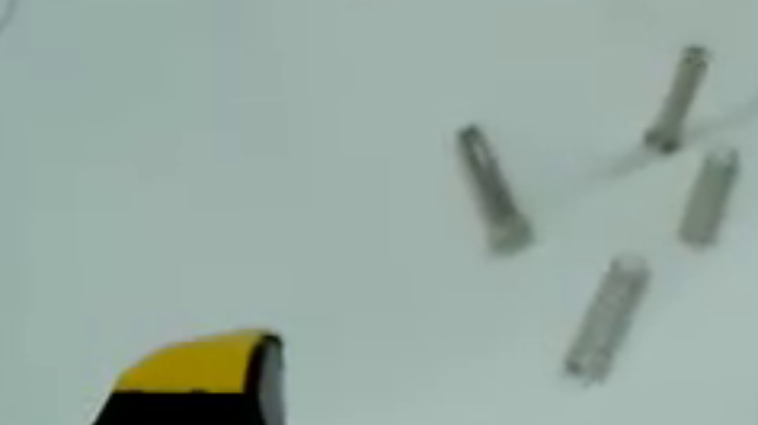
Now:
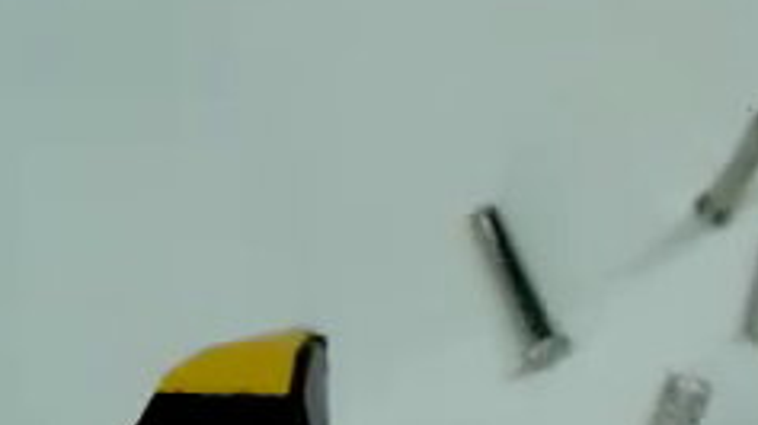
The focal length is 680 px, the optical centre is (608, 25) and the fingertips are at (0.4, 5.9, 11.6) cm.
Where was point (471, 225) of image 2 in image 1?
[456, 140]
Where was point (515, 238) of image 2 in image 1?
[493, 151]
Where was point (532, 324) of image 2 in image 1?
[502, 216]
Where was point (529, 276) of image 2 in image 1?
[503, 181]
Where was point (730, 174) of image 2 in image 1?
[674, 112]
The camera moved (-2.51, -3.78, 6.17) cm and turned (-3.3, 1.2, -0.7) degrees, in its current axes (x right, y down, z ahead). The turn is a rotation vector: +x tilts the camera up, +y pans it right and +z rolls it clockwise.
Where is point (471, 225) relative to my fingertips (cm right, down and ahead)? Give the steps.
Match in image 1: (456, 140)
Lens distortion: small
With the camera's turn undone = (456, 140) rotated by (3.3, -1.2, 0.7) degrees = (441, 99)
Parallax in y = 99 - 225 = -126 px
Pixels from centre = 99 - 25 = 74 px
Depth = (focal length * move down - pixels from centre * move ahead) / parallax = (680 * (-3.78) - 74 * 6.17) / (-126) = (-2570.4 - 456.58) / (-126) = -3026.98 / (-126) = 24.0 cm
Right of the camera: about -5.1 cm
Down from the camera: about 7.4 cm
From the fingertips = (right, down, depth) - fingertips = (-5.1, 7.4, 24.0) - (0.4, 5.9, 11.6) = (-5.5, 1.5, 12.4) cm
Between the fingers? no
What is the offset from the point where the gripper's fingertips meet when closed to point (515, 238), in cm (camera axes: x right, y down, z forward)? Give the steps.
Match in image 1: (493, 151)
Lens distortion: small
With the camera's turn undone = (493, 151) rotated by (3.3, -1.2, 0.7) degrees = (478, 110)
Parallax in y = 110 - 238 = -128 px
Pixels from centre = 110 - 25 = 85 px
Depth = (focal length * move down - pixels from centre * move ahead) / parallax = (680 * (-3.78) - 85 * 6.17) / (-128) = (-2570.4 - 524.45) / (-128) = -3094.85 / (-128) = 24.2 cm
Right of the camera: about -3.5 cm
Down from the camera: about 7.9 cm
From the fingertips = (right, down, depth) - fingertips = (-3.5, 7.9, 24.2) - (0.4, 5.9, 11.6) = (-3.9, 2.0, 12.6) cm
Between the fingers? no
